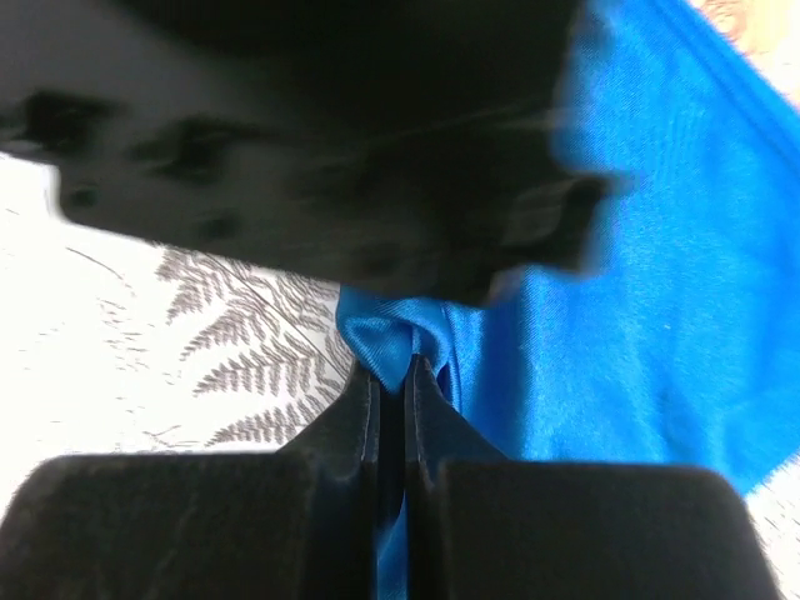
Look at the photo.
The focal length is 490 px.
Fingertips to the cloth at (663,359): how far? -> 9 centimeters
